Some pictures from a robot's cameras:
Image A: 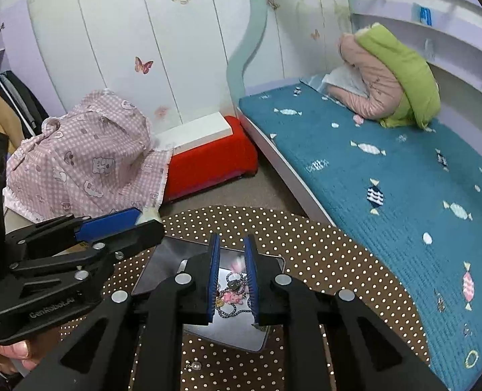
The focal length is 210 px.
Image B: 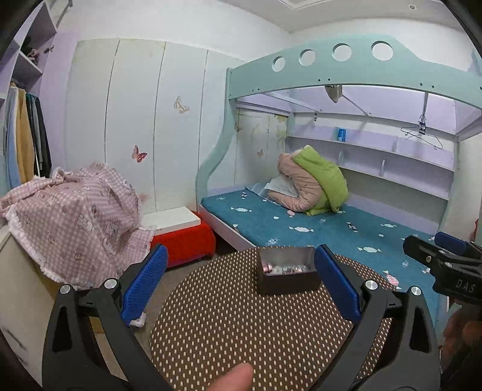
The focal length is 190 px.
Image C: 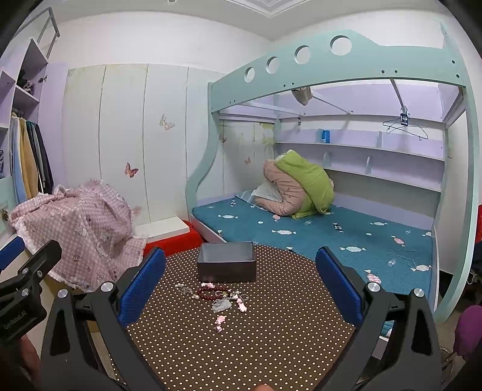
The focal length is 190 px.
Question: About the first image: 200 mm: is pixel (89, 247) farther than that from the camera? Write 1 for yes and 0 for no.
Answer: 0

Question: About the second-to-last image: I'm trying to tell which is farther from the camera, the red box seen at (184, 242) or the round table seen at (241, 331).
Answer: It's the red box.

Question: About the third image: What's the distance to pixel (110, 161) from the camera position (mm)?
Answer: Estimated at 1233 mm.

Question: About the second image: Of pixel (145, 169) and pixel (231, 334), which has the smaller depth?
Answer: Pixel (231, 334) is in front.

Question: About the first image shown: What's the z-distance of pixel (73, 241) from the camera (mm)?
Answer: Roughly 121 mm.

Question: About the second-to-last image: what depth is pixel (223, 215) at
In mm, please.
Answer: Estimated at 1376 mm.

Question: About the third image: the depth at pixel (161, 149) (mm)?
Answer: The depth is 1478 mm.

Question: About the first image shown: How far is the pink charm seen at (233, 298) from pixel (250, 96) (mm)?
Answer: I get 1339 mm.

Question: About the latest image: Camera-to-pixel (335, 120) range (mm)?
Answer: About 1569 mm from the camera.

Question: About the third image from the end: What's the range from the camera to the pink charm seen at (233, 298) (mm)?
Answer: It's about 224 mm away.

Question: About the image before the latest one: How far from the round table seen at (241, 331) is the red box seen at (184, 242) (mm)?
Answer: I get 1097 mm.

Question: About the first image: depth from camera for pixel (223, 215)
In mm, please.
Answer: Pixel (223, 215) sits about 318 mm away.

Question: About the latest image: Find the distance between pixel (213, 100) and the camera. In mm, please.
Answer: 1549 mm from the camera.

